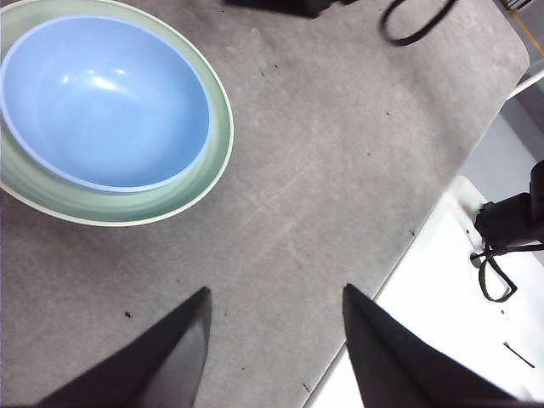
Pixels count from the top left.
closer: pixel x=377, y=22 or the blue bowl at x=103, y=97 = The blue bowl at x=103, y=97
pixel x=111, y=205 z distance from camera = 26.3 cm
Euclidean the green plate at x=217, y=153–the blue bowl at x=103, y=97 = 10.0 cm
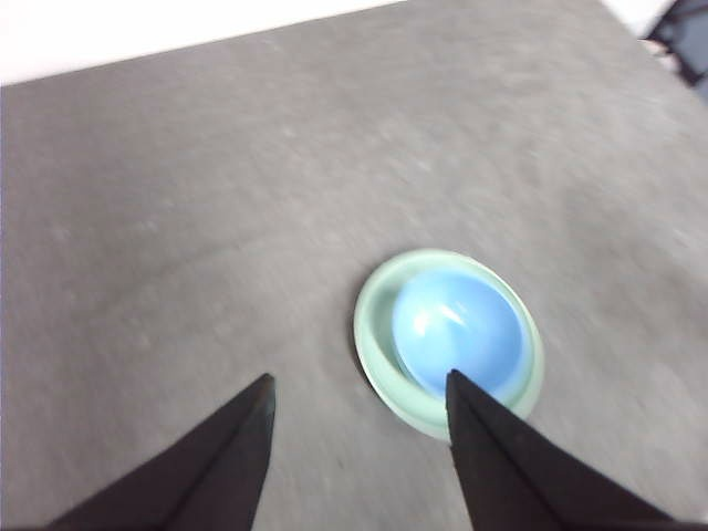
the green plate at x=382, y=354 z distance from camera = 50.6 cm
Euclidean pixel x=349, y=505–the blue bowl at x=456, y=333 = 20.3 cm
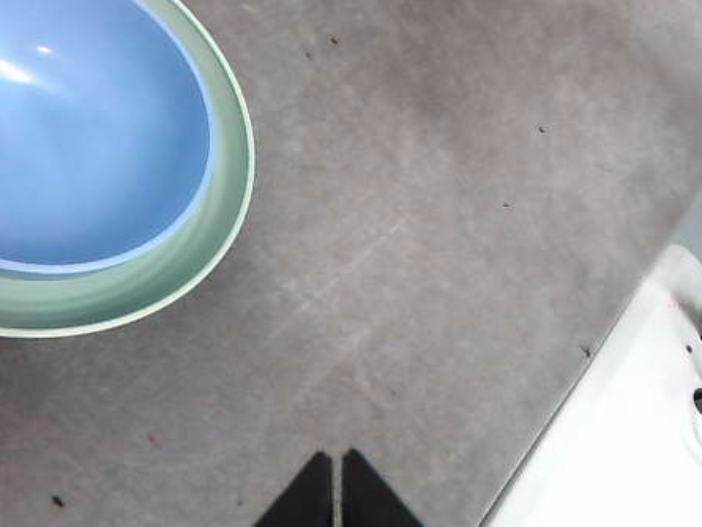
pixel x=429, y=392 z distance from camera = 38.5 cm
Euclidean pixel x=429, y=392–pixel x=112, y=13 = 24.0 cm
